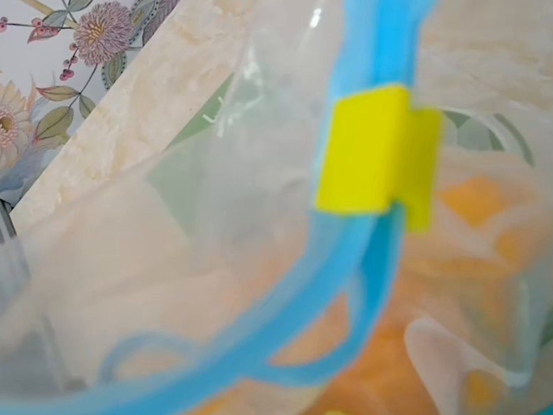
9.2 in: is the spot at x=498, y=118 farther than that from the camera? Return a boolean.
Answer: true
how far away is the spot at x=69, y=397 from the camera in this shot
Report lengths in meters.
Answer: 0.086 m
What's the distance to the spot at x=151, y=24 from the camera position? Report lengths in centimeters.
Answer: 63.8 cm
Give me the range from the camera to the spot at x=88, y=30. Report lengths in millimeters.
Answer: 576 mm
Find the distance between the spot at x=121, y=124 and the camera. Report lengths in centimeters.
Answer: 56.8 cm
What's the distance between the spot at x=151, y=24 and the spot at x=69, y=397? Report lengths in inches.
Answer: 24.8 in
